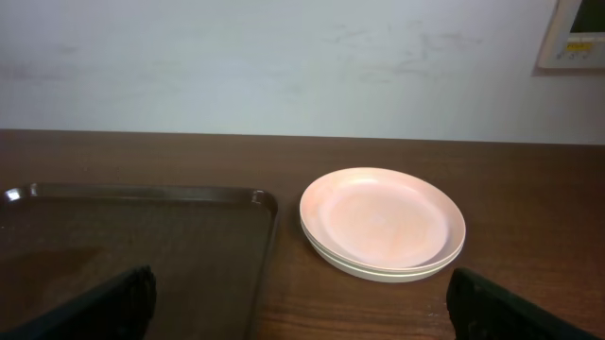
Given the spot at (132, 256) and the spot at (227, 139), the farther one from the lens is the spot at (227, 139).
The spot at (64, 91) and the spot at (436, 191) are 29.5 inches apart.
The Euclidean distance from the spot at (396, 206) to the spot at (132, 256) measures 12.8 inches.
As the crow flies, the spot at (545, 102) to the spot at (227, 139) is 23.6 inches.
